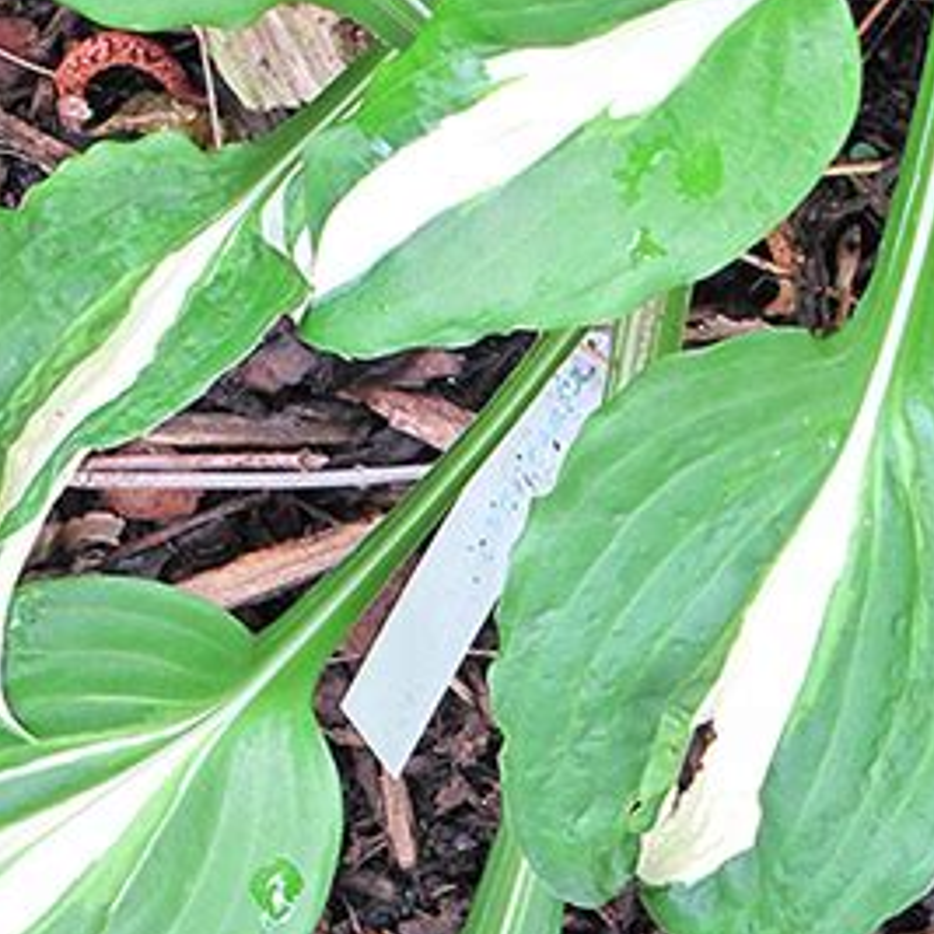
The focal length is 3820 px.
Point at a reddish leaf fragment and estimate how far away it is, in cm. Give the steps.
Position in the image: (117, 61)
Edge pixels: (57, 78), (176, 64)
Span in the image = sqrt((176 - 57)^2 + (78 - 64)^2) = 120 px
Real span ≈ 2.3 cm
Distance = focal length * real span / span in the image = 3820 * 2.3 / 120 = 73.2 cm
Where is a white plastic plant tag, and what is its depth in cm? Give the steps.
Position in the image: (467, 564)
Edge pixels: (369, 746), (603, 330)
Span in the image = sqrt((603 - 369)^2 + (746 - 330)^2) = 477 px
Real span ≈ 9.0 cm
Distance = focal length * real span / span in the image = 3820 * 9.0 / 477 = 72.1 cm
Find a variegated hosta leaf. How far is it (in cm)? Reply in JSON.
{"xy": [799, 568], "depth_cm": 61.6}
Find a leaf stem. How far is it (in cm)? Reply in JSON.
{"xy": [505, 869], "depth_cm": 68.8}
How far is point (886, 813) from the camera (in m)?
0.613
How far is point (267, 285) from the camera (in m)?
0.600
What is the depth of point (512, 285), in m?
0.573
